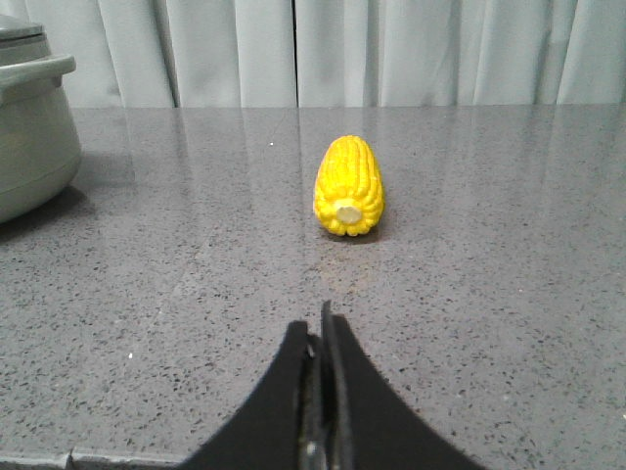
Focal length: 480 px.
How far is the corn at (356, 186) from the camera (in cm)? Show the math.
True size ≈ 5.0 cm
Edge pixels: (315, 186), (383, 186)
Apparent size = 383 - 315 = 68 px
Distance = focal length × true size / apparent size = 480 × 5.0 / 68 = 35.3 cm
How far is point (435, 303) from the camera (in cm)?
27.7
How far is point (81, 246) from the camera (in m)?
0.355
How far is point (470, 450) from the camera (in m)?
0.189
